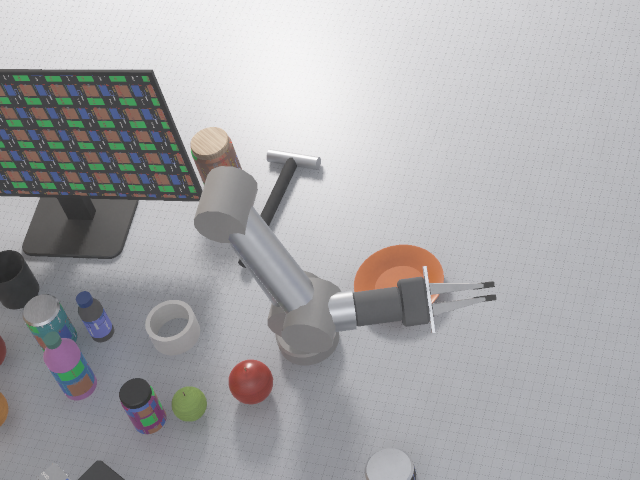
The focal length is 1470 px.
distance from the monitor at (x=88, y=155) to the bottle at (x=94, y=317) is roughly 0.3 m
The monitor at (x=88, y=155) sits 2.8 m from the camera.
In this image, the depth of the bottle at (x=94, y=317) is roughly 2.8 m.
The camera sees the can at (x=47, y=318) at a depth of 2.7 m.
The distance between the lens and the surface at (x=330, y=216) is 2.9 m.
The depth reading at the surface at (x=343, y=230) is 2.9 m.
